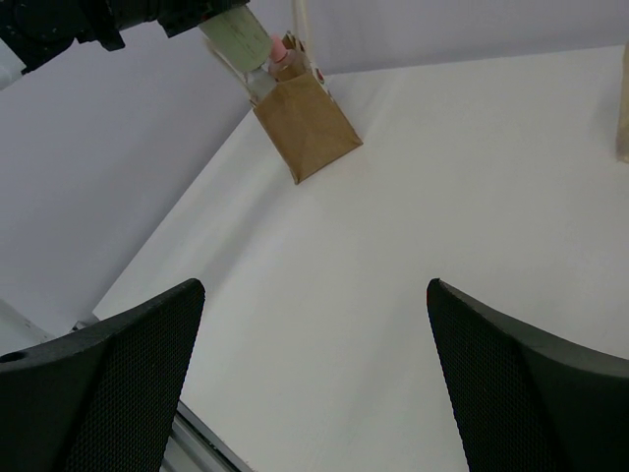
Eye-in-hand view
Does the bag at 310,133 sit beyond the 80 centimeters mark from the camera? Format: JSON
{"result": false}
Farther one, the surface at 447,36 or the cream bottle at 234,41? Format: JSON
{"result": "surface at 447,36"}
Tell which is farther away: the surface at 441,388 or the pink cap at 280,46. Format: JSON
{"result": "pink cap at 280,46"}
How far is the pink cap at 280,46 located from the bag at 310,133? (Unit: centimeters) Format: JSON
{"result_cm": 14}
